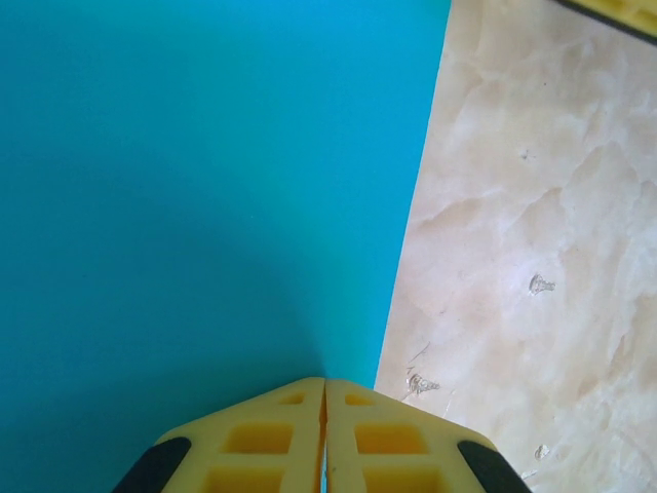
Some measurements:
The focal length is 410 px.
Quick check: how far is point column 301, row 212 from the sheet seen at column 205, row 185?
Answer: The actual distance between point column 301, row 212 and the sheet seen at column 205, row 185 is close to 2.0 cm.
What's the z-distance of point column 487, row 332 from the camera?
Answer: The estimated depth of point column 487, row 332 from the camera is 12.0 cm.
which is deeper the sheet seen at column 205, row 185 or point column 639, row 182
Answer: Given the sheet seen at column 205, row 185 and point column 639, row 182, the farther one from the lens is point column 639, row 182.
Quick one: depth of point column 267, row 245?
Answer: From the lens, point column 267, row 245 is about 8.0 cm away.
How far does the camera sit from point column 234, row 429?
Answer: The scene depth at point column 234, row 429 is 6.9 cm.
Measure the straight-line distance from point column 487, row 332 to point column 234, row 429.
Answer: Measured point to point, point column 487, row 332 and point column 234, row 429 are 8.3 cm apart.
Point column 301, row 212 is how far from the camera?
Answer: The photo places point column 301, row 212 at a depth of 8.2 cm.
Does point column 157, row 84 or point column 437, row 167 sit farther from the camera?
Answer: In terms of distance to the camera, between point column 157, row 84 and point column 437, row 167 the larger belongs to point column 437, row 167.
